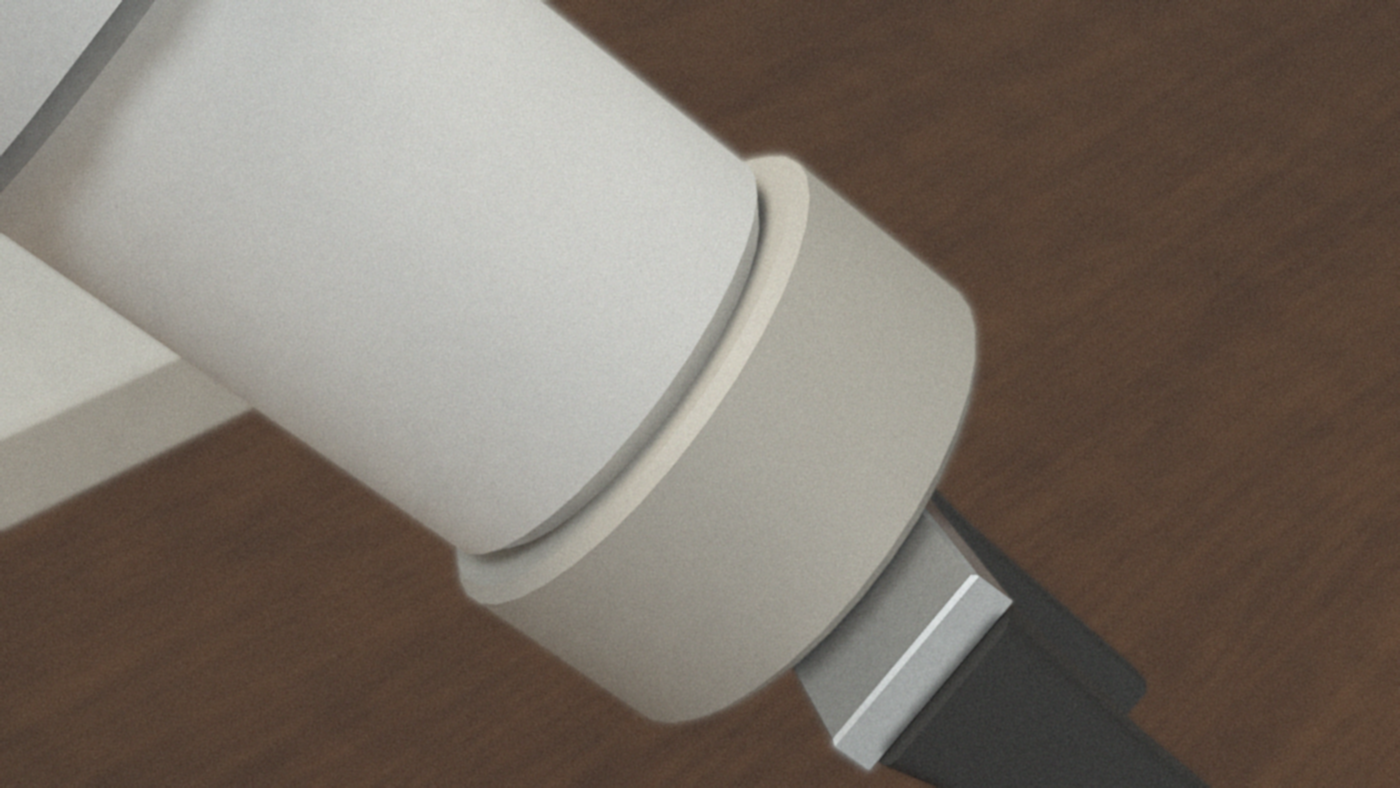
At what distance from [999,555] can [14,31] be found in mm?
164

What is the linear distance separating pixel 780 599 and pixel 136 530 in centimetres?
170.4

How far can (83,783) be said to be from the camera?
1.66 metres

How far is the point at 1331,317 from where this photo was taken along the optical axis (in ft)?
7.63

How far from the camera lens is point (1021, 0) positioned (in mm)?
2950

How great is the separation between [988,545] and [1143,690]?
34mm

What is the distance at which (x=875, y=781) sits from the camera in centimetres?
171.4

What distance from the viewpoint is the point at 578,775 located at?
1.70 metres

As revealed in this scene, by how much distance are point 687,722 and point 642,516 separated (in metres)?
1.50

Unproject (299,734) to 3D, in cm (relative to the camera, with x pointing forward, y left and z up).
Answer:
(172.0, 28.0, -23.8)

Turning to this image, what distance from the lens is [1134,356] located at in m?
2.24

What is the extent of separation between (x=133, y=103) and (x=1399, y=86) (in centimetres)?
270.9

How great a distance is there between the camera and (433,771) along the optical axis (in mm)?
1695

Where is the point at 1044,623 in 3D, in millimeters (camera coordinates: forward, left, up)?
(350, -49, -33)

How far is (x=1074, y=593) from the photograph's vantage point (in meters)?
1.92

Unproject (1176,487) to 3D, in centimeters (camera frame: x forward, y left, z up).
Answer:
(205.8, -39.9, -7.8)

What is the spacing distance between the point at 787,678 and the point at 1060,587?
0.26 metres

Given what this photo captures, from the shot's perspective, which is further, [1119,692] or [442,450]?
[1119,692]

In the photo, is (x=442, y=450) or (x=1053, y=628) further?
(x=1053, y=628)

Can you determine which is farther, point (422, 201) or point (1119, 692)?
point (1119, 692)

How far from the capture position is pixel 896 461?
275mm
